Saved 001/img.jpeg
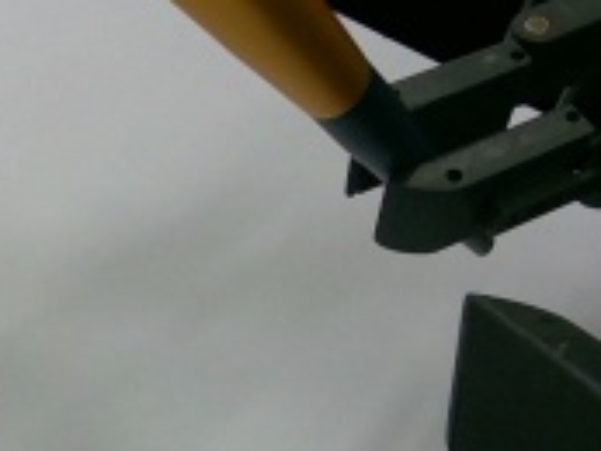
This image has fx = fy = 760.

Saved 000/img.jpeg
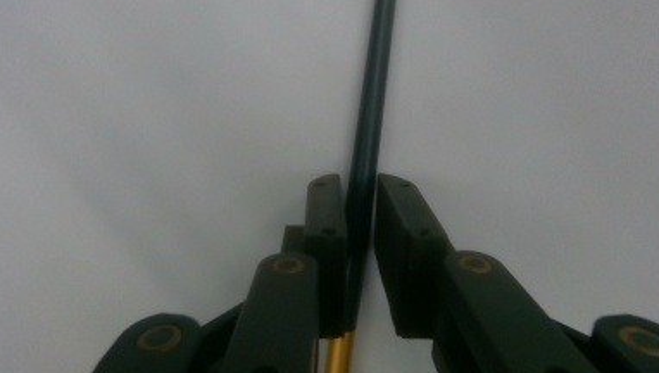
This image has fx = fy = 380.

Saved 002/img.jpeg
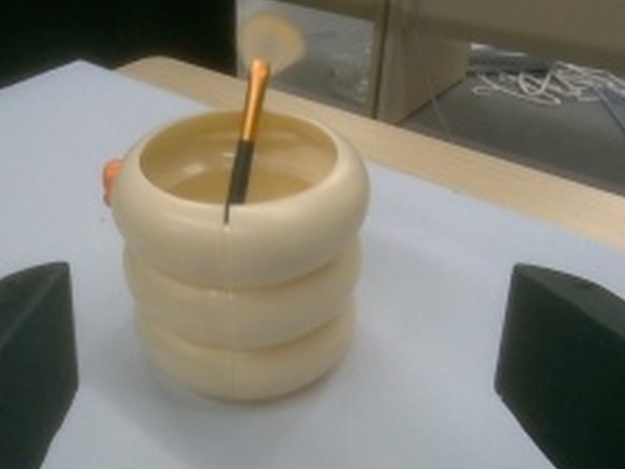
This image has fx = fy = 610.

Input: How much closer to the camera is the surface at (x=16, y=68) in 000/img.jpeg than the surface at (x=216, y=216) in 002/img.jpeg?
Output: 3.9 in
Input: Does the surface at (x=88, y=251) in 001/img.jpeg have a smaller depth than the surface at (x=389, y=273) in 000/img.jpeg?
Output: no
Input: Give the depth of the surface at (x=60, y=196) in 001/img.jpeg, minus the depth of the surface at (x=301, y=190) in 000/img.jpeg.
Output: 7.6 in
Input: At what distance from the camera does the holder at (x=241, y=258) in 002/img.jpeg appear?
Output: 8.2 in
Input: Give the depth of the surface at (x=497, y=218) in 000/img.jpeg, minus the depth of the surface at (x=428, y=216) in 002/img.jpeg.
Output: -10.8 in
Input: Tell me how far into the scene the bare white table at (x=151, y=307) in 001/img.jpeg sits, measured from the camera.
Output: 10.8 in
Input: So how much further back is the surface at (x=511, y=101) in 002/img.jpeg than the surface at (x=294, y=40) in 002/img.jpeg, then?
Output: 73.3 in
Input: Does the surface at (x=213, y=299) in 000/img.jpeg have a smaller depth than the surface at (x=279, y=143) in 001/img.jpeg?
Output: yes
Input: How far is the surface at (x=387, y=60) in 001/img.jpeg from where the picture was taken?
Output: 19.5 in
